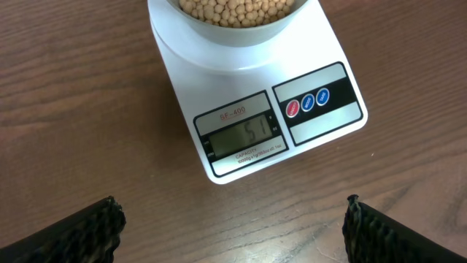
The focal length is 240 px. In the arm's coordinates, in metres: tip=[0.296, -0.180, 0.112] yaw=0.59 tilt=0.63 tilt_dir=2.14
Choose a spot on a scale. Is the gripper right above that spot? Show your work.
Scale: at (270, 96)
Going straight down, the gripper lands at: (232, 193)
Gap right in the picture ≈ 0.032 m
Gap up in the picture ≈ 0.085 m
Picture right, in the arm's axes = (cos(yaw), sin(yaw)) = (cos(0.59), sin(0.59)) = (0.831, 0.556)
Picture up, in the arm's axes = (-sin(yaw), cos(yaw)) = (-0.556, 0.831)
Move = gap right × picture right + gap up × picture up = 0.032 × (0.831, 0.556) + 0.085 × (-0.556, 0.831) = (-0.021, 0.088) m
Target = tip + move = (0.296, -0.180) + (-0.021, 0.088) = (0.275, -0.092) m
Length of the move = √((-0.021)² + 0.088²) = 0.090 m
Lined up (within 0.02 m)? 0.090 ≥ 0.02, so no
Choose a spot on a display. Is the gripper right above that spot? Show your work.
Display: at (250, 131)
Going straight down, the gripper lands at: (232, 193)
Gap right in the picture ≈ 0.015 m
Gap up in the picture ≈ 0.053 m
Picture right, in the arm's axes = (cos(yaw), sin(yaw)) = (cos(0.59), sin(0.59)) = (0.831, 0.556)
Picture up, in the arm's axes = (-sin(yaw), cos(yaw)) = (-0.556, 0.831)
Move = gap right × picture right + gap up × picture up = 0.015 × (0.831, 0.556) + 0.053 × (-0.556, 0.831) = (-0.017, 0.052) m
Target = tip + move = (0.296, -0.180) + (-0.017, 0.052) = (0.279, -0.128) m
Length of the move = √((-0.017)² + 0.052²) = 0.055 m
Lined up (within 0.02 m)? 0.055 ≥ 0.02, so no
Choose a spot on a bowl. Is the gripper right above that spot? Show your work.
Bowl: at (229, 36)
Going straight down, the gripper lands at: (232, 193)
Gap right in the picture ≈ -0.003 m
Gap up in the picture ≈ 0.114 m
Picture right, in the arm's axes = (cos(yaw), sin(yaw)) = (cos(0.59), sin(0.59)) = (0.831, 0.556)
Picture up, in the arm's axes = (-sin(yaw), cos(yaw)) = (-0.556, 0.831)
Move = gap right × picture right + gap up × picture up = -0.003 × (0.831, 0.556) + 0.114 × (-0.556, 0.831) = (-0.066, 0.093) m
Target = tip + move = (0.296, -0.180) + (-0.066, 0.093) = (0.230, -0.087) m
Length of the move = √((-0.066)² + 0.093²) = 0.114 m
Lined up (within 0.02 m)? 0.114 ≥ 0.02, so no
